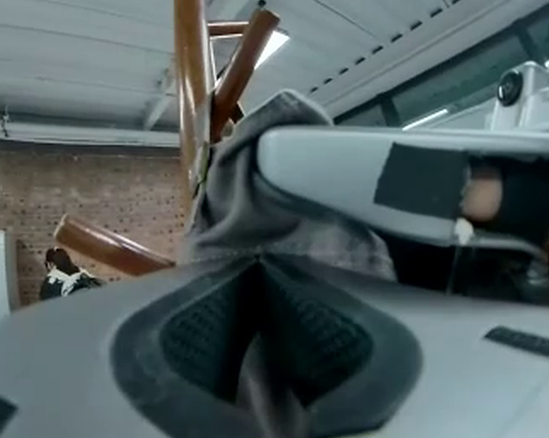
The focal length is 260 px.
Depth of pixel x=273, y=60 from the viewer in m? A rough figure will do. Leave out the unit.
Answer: 2.1
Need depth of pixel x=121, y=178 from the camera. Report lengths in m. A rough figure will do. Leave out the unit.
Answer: 2.6
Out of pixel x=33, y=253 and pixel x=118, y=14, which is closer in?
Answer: pixel x=118, y=14
